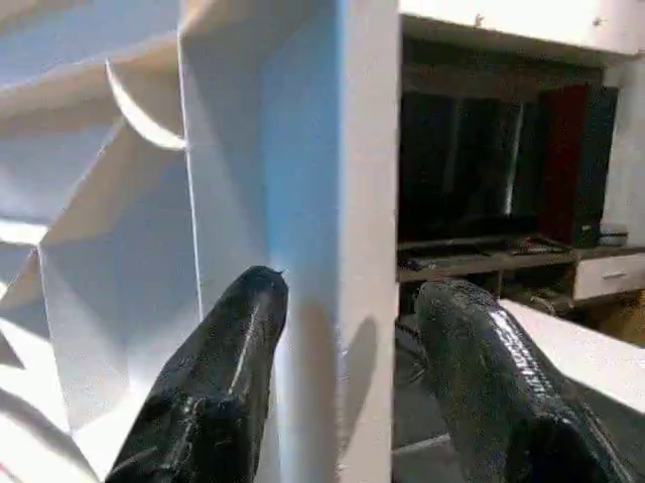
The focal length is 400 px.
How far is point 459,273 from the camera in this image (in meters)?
1.606

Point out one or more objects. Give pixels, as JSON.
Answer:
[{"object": "dark cabinet", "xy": [484, 170]}, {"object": "red panel", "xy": [569, 160]}]
